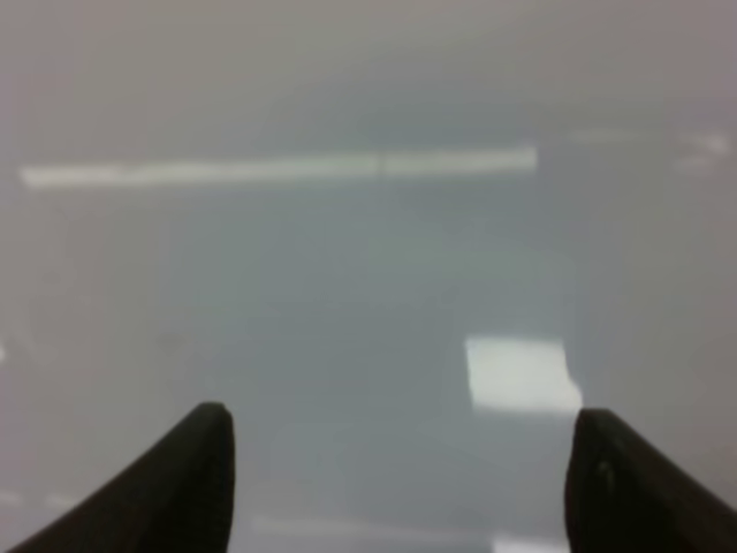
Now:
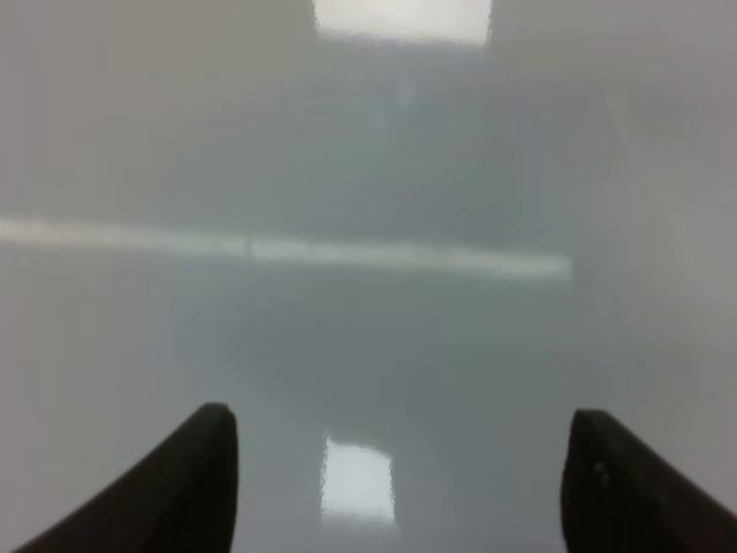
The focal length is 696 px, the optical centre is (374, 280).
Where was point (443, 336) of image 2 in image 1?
out of view
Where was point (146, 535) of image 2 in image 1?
on the gripper
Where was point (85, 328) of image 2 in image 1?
out of view
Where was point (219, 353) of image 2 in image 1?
out of view
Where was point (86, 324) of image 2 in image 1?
out of view
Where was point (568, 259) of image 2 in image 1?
out of view
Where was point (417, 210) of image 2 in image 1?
out of view
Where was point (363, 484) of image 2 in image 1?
out of view
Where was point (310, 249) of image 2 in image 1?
out of view
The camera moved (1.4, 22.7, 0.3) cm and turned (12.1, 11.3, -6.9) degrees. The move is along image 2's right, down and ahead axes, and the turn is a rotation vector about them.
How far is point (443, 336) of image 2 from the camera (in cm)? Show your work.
In image 1: out of view, so can't triangulate
Estimated depth ≈ 28.1 cm
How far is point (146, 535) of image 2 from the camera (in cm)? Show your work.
In image 1: it moves with the camera, so can't triangulate
Estimated depth ≈ 8.2 cm
